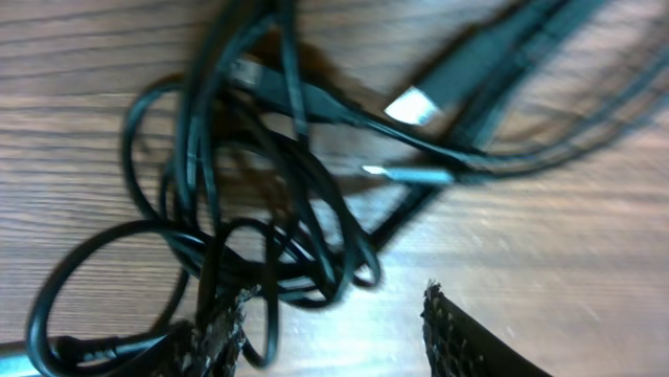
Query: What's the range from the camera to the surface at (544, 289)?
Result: 17 centimetres
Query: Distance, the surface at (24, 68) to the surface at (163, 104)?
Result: 5 centimetres
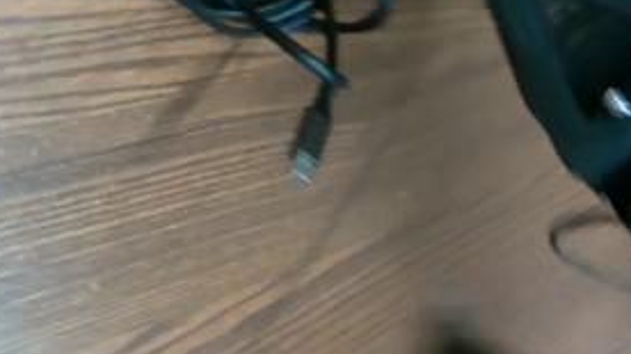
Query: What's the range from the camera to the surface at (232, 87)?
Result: 32 centimetres
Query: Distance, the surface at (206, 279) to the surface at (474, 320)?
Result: 25 centimetres
